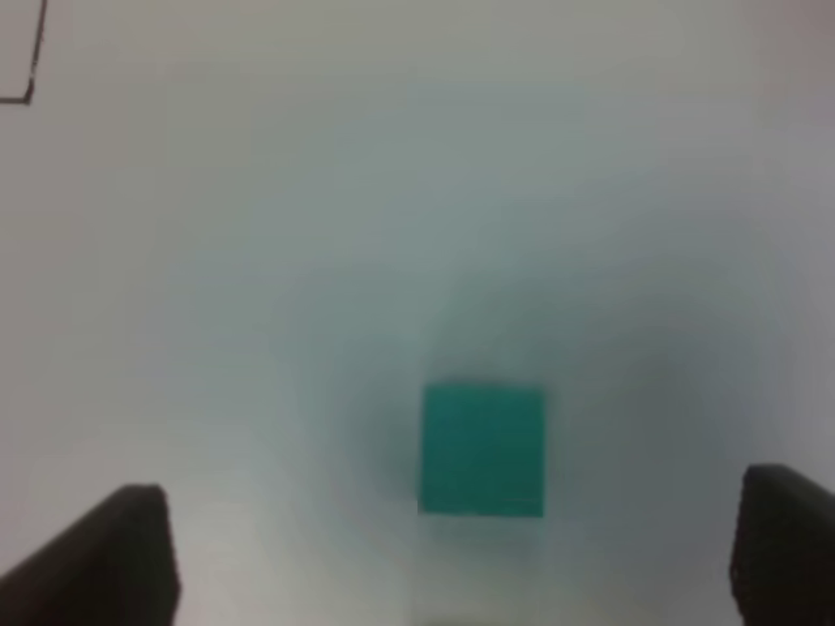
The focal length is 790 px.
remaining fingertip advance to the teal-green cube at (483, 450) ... 117 mm
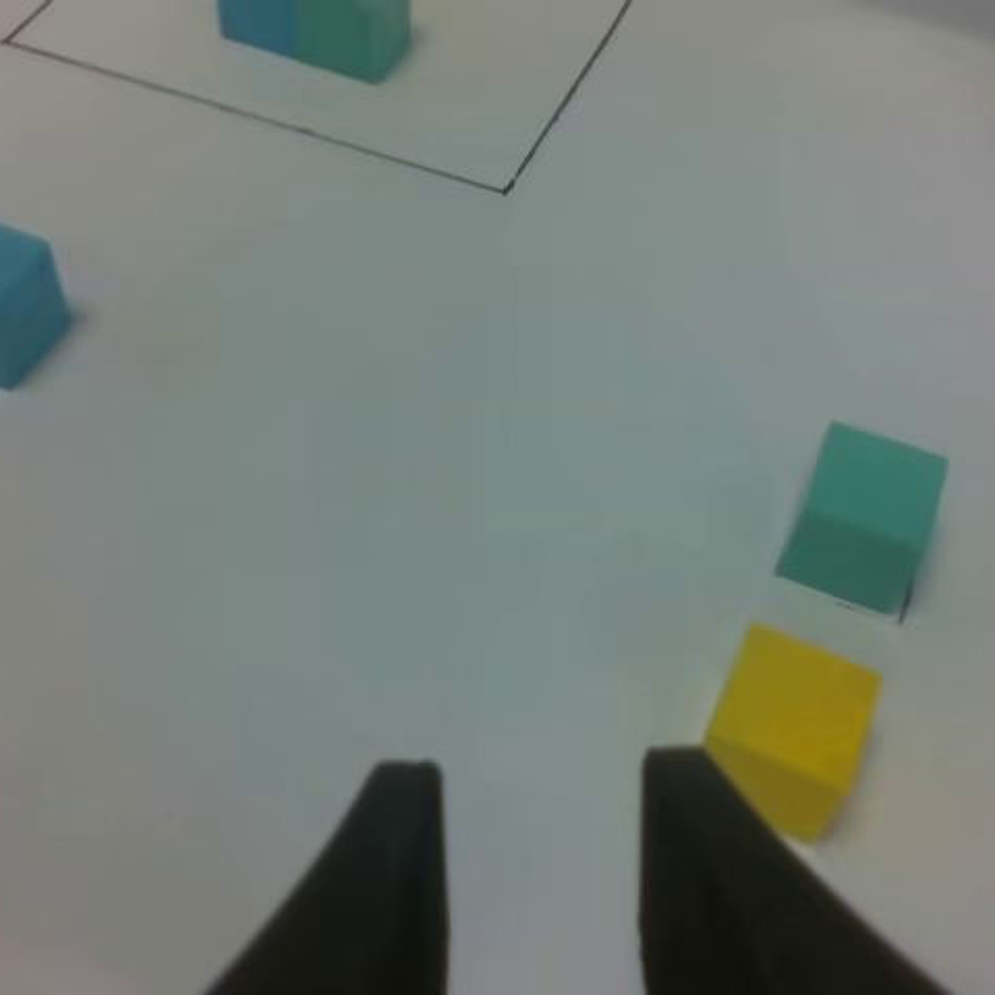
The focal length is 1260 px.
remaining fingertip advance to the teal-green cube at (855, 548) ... 270 mm
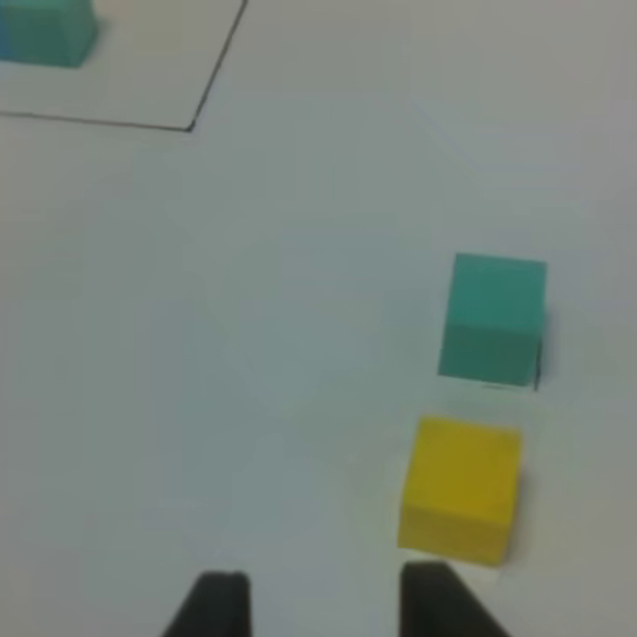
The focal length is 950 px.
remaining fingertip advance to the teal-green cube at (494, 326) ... 275 mm
